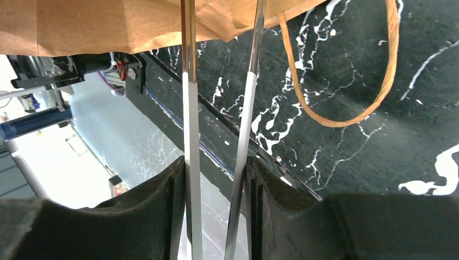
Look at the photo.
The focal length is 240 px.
approach-axis distance from the gripper tips to the paper bag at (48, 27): 3 inches
the paper bag horizontal side vs hand: Left
